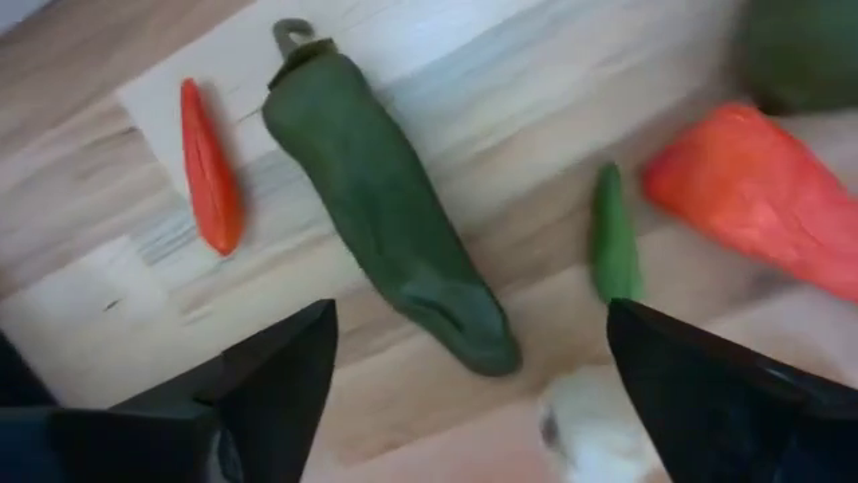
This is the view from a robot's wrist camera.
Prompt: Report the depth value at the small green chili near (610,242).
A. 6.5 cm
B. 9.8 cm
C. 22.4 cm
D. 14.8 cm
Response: D

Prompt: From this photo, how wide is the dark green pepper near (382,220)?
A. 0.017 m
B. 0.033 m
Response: B

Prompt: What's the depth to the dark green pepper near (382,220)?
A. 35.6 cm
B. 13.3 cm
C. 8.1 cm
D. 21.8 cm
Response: B

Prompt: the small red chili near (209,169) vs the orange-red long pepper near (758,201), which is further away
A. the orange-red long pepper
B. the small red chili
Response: B

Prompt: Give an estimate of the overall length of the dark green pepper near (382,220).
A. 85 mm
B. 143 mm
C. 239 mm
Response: B

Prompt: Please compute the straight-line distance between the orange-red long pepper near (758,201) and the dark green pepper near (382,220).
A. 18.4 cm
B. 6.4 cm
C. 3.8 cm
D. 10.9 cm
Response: D

